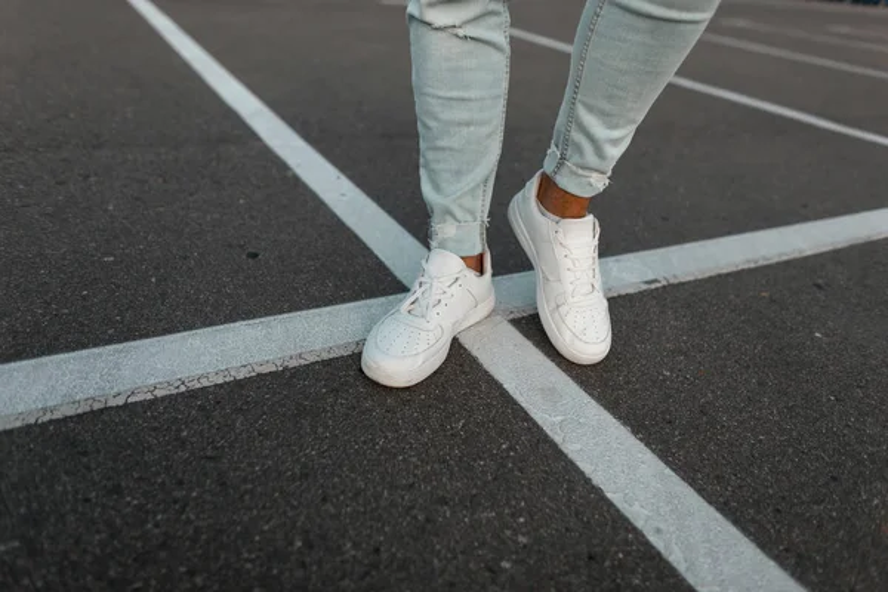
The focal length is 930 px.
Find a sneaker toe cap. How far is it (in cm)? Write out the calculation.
Pixel: (400, 344)
Edge pixels: (364, 348), (440, 338)
Size in the image = √((440 - 364)² + (348 - 338)²) = 77 px
Actual size ≈ 11.1 cm
Depth = focal length × actual size / size in the image = 930 × 11.1 / 77 = 134.1 cm
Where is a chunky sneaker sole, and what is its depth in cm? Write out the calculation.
Pixel: (540, 296)
Edge pixels: (509, 203), (585, 364)
Size in the image = √((585 - 509)² + (364 - 203)²) = 178 px
Actual size ≈ 27.3 cm
Depth = focal length × actual size / size in the image = 930 × 27.3 / 178 = 142.6 cm
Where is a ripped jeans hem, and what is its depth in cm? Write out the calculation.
Pixel: (574, 175)
Edge pixels: (543, 162), (603, 190)
Size in the image = √((603 - 543)² + (190 - 162)²) = 66 px
Actual size ≈ 9.8 cm
Depth = focal length × actual size / size in the image = 930 × 9.8 / 66 = 138.1 cm
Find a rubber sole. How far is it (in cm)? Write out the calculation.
Pixel: (432, 360)
Edge pixels: (381, 384), (495, 305)
Size in the image = √((495 - 381)² + (384 - 305)²) = 139 px
Actual size ≈ 19.9 cm
Depth = focal length × actual size / size in the image = 930 × 19.9 / 139 = 133.1 cm
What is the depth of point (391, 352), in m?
1.335
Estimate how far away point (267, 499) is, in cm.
115.4
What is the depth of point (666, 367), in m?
1.463
